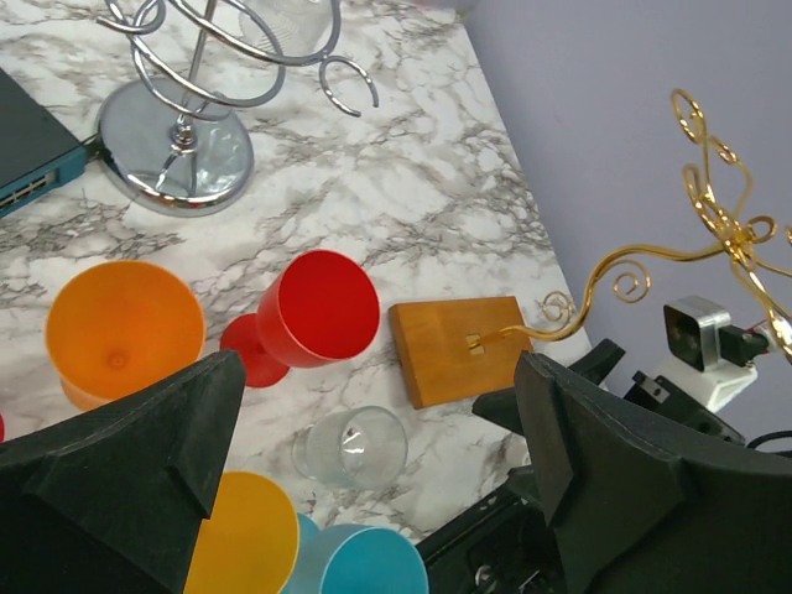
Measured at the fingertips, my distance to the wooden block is 16.9 inches.
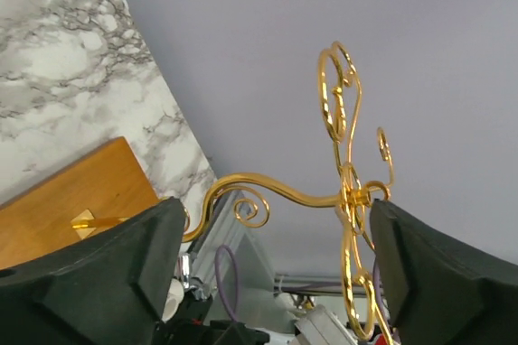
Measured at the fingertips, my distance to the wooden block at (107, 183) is 13.9 inches.
